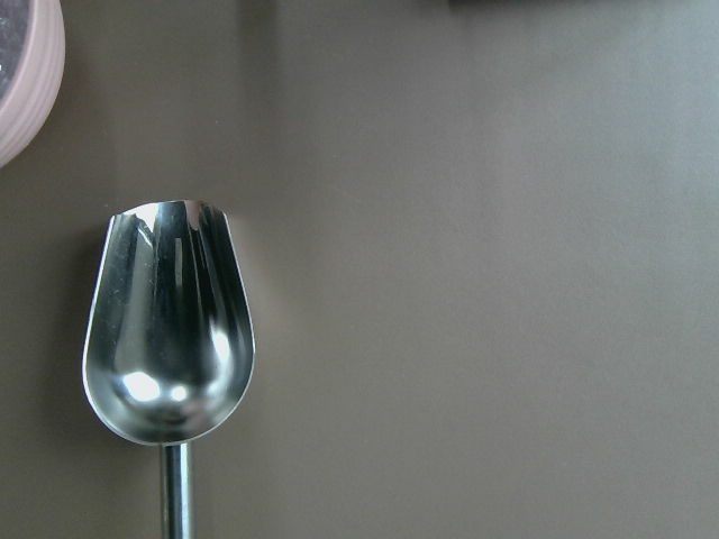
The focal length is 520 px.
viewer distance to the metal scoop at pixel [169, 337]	12.6 inches
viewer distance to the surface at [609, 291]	14.5 inches
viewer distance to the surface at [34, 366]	13.3 inches
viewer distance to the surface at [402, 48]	14.0 inches
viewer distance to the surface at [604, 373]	14.5 inches
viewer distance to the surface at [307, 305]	13.8 inches
